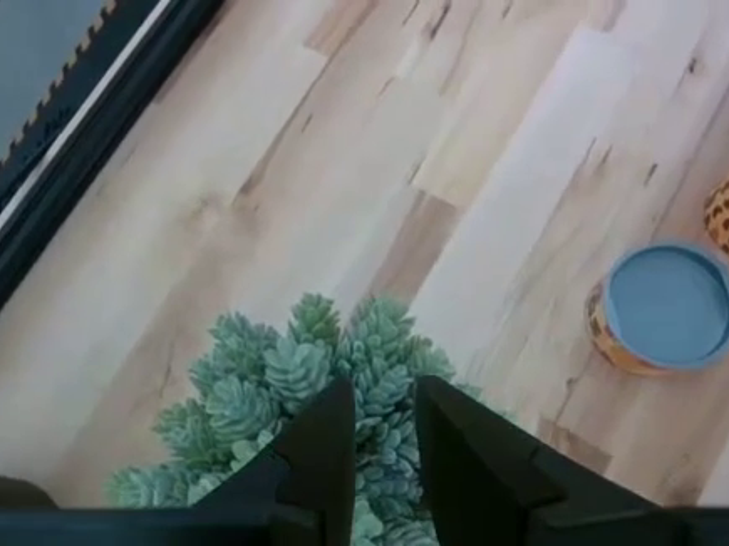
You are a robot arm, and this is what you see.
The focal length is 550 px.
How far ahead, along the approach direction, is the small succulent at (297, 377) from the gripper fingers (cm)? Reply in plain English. Looking down the gripper's axis, the fingertips are behind the small succulent at (297, 377) by 6.3 centimeters.
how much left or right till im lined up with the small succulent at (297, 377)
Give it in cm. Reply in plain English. With respect to the gripper tips, the lateral displacement of the small succulent at (297, 377) is 2.2 centimeters left.
